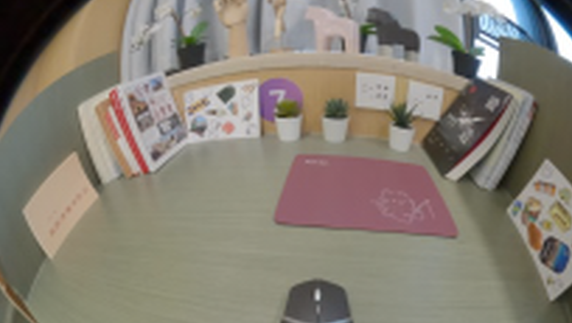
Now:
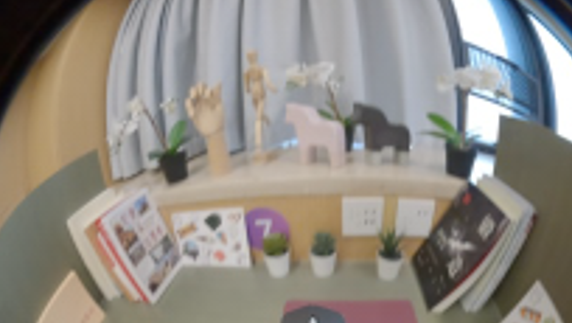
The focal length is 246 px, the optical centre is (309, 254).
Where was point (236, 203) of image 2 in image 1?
[252, 75]
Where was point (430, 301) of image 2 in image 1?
[443, 171]
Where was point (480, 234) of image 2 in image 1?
[488, 108]
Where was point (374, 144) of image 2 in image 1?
[386, 41]
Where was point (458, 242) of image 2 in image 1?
[467, 119]
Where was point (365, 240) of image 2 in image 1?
[377, 113]
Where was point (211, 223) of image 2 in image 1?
[224, 96]
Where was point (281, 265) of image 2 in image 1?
[292, 130]
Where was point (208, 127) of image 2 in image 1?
[232, 19]
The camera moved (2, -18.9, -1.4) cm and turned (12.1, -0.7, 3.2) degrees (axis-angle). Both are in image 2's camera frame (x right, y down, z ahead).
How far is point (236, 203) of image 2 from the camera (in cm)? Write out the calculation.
Match in image 1: (252, 75)
Lens distortion: too large to triangulate
Estimated depth ≈ 53.8 cm
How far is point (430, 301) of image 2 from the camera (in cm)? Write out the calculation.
Match in image 1: (443, 171)
Lens distortion: too large to triangulate
Estimated depth ≈ 45.2 cm
